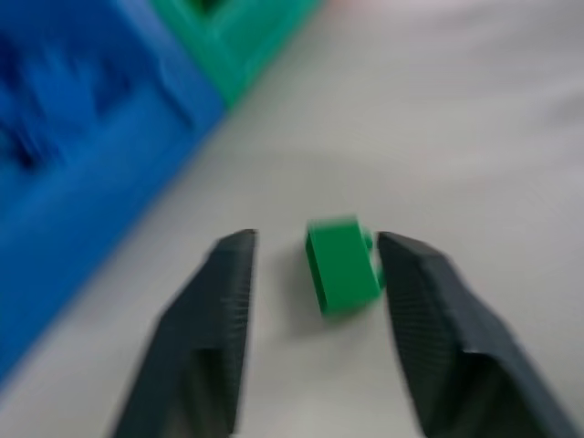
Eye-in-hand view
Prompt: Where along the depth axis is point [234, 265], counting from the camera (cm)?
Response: Approximately 7.8 centimetres.

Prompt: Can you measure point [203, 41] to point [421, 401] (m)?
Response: Best guess: 0.140 metres.

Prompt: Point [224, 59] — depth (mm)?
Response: 144 millimetres or so.

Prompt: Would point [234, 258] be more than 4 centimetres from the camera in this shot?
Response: Yes

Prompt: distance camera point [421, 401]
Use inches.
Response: 2.8 inches from the camera.

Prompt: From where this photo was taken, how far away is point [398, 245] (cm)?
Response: That's 8.5 centimetres.

